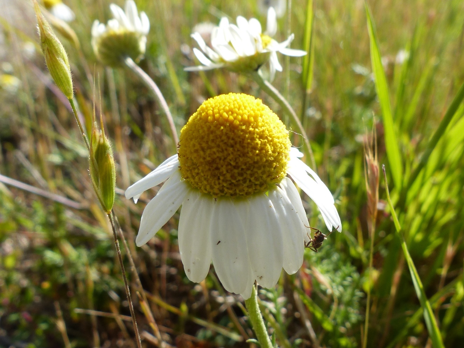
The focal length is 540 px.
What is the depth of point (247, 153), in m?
0.069
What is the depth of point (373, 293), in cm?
11.8
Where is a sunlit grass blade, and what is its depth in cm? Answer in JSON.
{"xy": [427, 309], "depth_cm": 9.0}
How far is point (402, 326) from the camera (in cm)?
11.3
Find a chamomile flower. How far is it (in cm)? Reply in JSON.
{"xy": [235, 195], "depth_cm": 7.1}
